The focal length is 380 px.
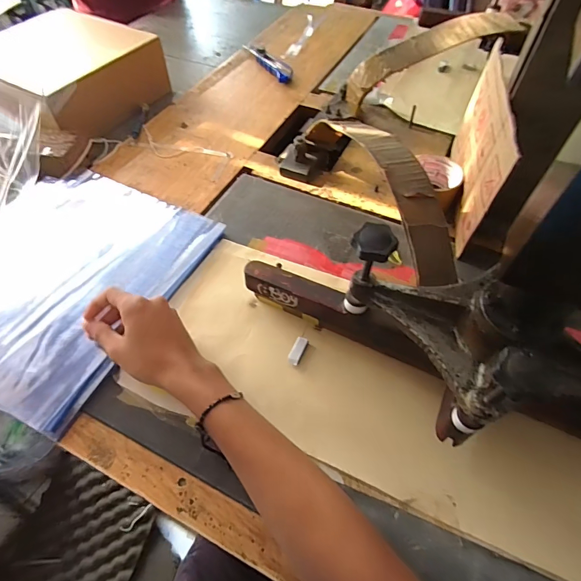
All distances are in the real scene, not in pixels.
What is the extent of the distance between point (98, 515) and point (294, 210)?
3.303 ft

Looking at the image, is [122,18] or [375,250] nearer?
[375,250]

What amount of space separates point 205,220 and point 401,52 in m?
0.421

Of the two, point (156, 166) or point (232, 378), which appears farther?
point (156, 166)

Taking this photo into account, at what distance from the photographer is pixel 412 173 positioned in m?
0.404

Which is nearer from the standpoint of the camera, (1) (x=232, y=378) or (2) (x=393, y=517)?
(2) (x=393, y=517)

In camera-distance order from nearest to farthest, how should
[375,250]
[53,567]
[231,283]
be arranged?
[375,250]
[231,283]
[53,567]

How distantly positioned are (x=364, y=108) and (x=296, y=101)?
134 mm

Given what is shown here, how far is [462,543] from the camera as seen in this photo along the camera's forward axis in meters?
0.319

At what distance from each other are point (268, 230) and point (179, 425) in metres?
0.279

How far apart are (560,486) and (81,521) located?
3.772 feet

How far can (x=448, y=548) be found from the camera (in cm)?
31.8

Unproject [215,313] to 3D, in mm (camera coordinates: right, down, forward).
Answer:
(-88, 27, 442)

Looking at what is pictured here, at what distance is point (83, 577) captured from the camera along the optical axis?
97.1cm

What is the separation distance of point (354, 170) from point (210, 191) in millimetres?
232

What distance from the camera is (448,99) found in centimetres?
74.1

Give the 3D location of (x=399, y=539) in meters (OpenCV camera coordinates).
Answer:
(0.093, 0.212, 0.323)

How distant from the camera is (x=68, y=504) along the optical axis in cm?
105.1

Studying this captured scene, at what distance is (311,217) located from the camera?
21.31 inches

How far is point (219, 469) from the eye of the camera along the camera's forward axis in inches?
13.89

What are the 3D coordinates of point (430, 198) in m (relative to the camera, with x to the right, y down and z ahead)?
(0.147, -0.097, 0.400)

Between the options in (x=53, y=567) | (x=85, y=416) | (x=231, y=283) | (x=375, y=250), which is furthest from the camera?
(x=53, y=567)

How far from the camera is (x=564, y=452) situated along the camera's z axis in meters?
0.363
